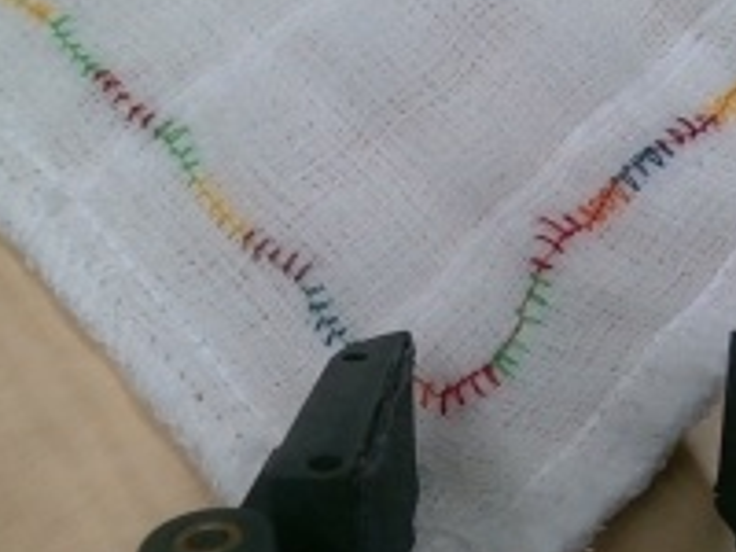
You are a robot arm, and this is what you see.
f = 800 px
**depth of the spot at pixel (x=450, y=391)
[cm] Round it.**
Roughly 10 cm from the viewpoint.

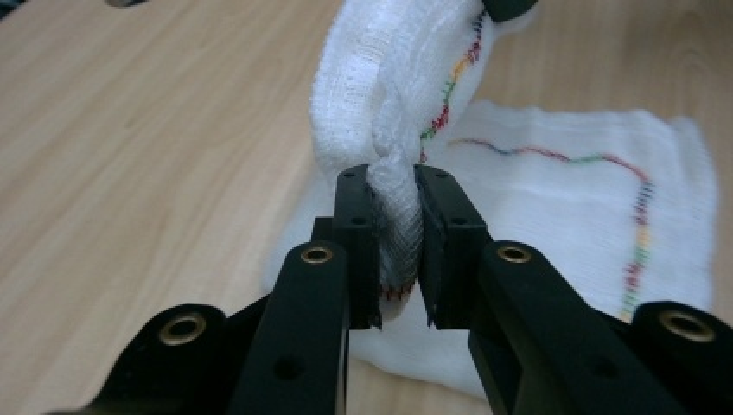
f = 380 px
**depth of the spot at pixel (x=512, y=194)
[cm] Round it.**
Roughly 18 cm from the viewpoint.

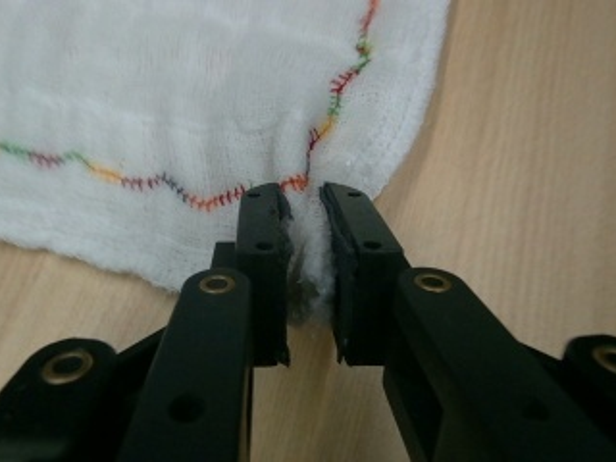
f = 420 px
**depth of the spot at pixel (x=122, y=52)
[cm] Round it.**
Roughly 14 cm from the viewpoint.

